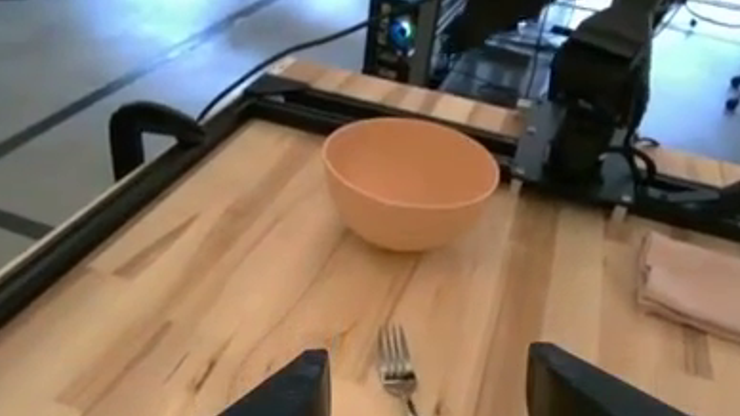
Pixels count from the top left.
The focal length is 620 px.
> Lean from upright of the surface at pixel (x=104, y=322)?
90 deg
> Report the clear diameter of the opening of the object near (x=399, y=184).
5.4 inches
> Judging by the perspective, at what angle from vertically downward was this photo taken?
56 deg
